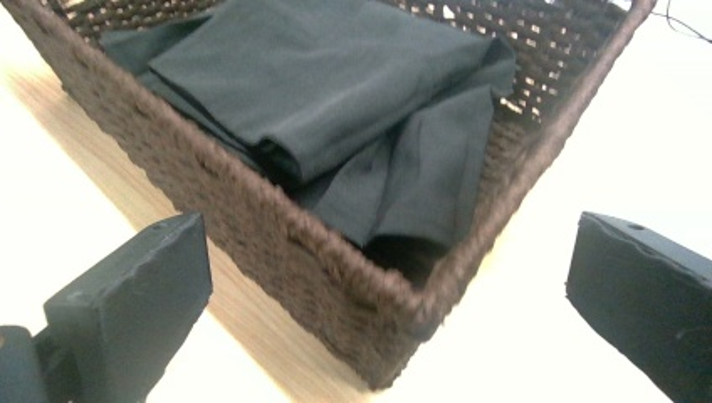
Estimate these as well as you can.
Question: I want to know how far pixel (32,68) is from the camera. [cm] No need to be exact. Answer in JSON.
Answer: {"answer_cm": 36}

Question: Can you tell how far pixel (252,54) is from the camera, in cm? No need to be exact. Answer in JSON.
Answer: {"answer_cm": 30}

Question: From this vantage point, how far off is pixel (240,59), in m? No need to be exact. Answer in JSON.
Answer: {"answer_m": 0.30}

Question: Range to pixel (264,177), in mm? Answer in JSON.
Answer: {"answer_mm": 250}

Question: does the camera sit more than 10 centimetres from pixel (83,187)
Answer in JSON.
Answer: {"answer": true}

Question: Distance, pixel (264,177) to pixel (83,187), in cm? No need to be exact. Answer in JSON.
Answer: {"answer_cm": 15}

